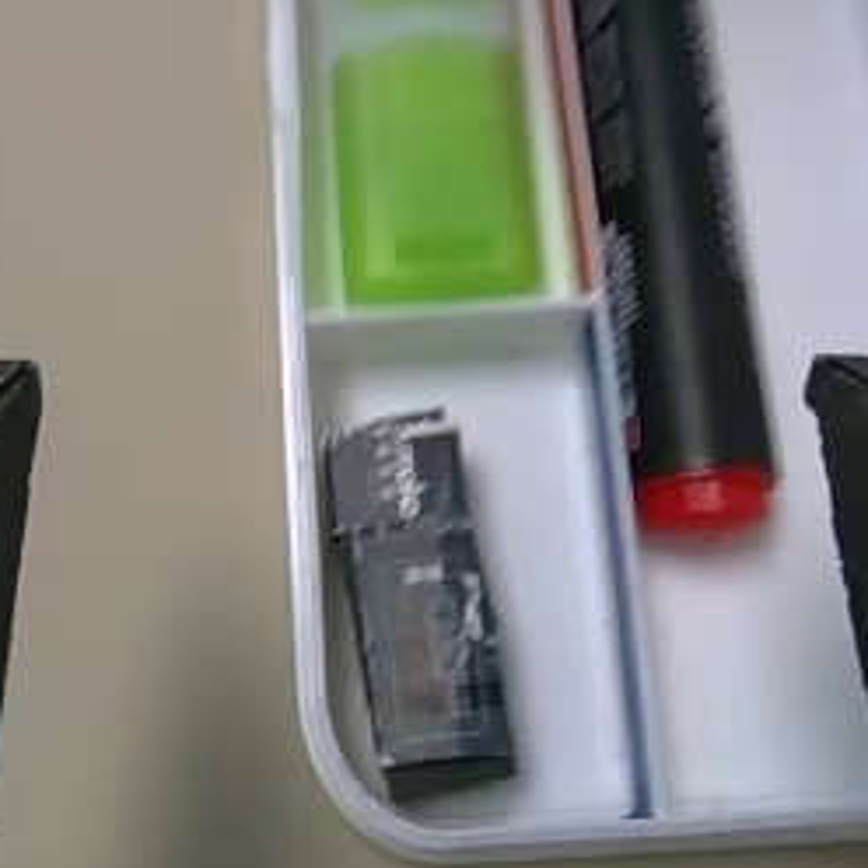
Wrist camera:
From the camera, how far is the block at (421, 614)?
15.4 centimeters
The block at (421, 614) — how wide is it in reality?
1.5 centimeters
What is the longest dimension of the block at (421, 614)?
4.0 centimeters
